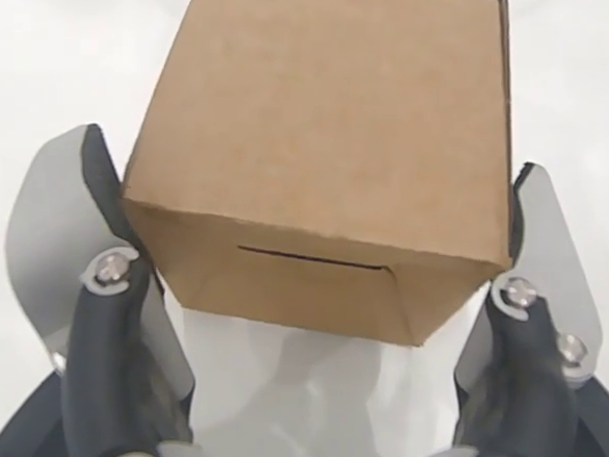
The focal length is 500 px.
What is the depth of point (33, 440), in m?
0.08
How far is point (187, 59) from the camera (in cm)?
11.3
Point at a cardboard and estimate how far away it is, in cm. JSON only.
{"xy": [317, 172], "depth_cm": 10.0}
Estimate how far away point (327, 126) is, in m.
0.11
